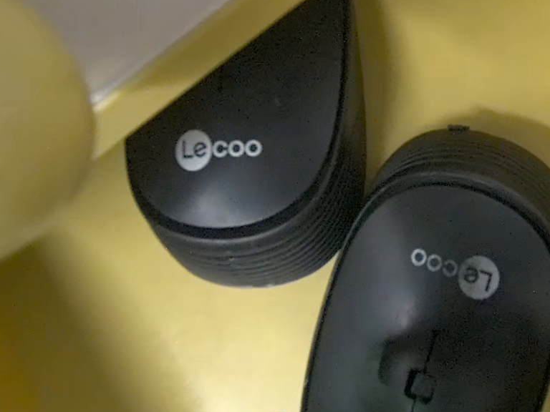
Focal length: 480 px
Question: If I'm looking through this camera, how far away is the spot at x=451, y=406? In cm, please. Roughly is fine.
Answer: The camera is 10 cm from the spot at x=451, y=406.

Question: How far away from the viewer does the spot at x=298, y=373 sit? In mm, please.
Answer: Maybe 147 mm.

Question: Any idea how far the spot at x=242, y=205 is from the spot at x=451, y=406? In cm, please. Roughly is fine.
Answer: They're about 6 cm apart.

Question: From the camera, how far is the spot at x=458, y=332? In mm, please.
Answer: Approximately 96 mm.

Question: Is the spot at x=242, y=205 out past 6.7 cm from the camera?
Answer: yes

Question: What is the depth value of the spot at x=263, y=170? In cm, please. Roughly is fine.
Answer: It's 12 cm away.

